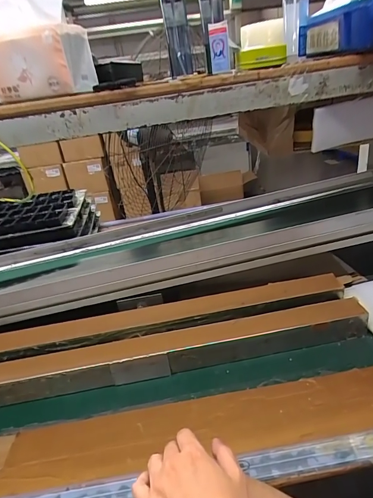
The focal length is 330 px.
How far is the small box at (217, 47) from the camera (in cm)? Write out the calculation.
Edges: (217, 23), (221, 73)
True span ≈ 7.4 cm
Apparent span = √((221 - 217)² + (73 - 23)²) = 50 px
Distance from the camera = focal length × true span / apparent span = 330 × 7.4 / 50 = 48.8 cm
